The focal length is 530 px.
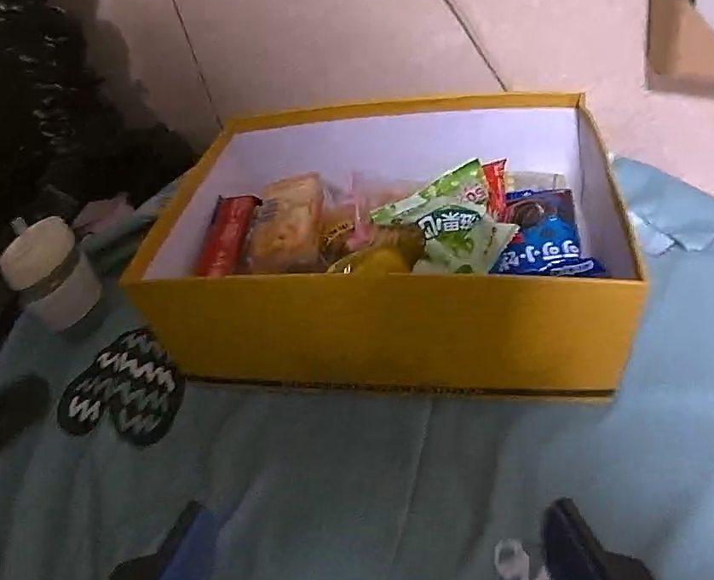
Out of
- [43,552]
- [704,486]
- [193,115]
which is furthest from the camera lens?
[193,115]

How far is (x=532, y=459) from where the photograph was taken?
11.87 inches

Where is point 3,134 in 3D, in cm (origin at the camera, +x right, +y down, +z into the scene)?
(-41.4, -20.2, 49.9)

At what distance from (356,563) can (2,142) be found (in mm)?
585

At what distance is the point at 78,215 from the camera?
1.913 feet

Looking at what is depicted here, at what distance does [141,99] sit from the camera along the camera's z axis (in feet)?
1.92

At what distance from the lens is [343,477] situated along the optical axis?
0.32m

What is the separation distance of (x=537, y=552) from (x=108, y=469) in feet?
1.05

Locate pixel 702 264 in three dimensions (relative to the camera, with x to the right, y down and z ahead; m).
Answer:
(0.297, -0.033, 0.384)

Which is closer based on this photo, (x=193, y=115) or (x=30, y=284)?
(x=30, y=284)

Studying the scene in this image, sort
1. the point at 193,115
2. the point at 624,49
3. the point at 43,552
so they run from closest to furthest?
1. the point at 43,552
2. the point at 624,49
3. the point at 193,115

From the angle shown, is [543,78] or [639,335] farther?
[543,78]

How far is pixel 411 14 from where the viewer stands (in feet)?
1.48

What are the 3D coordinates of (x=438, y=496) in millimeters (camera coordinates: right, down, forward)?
(50, 125, 299)

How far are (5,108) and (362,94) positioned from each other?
16.53 inches

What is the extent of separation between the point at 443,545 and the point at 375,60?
17.42 inches

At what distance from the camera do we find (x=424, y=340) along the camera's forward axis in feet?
1.00

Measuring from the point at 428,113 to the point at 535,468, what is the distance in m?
0.30

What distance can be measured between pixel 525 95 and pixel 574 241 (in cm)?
14.0

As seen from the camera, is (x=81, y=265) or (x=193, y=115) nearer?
(x=81, y=265)

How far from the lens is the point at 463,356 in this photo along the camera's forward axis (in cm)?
30.8

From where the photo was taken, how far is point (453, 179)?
36.6 centimetres

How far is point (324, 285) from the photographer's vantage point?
285 millimetres
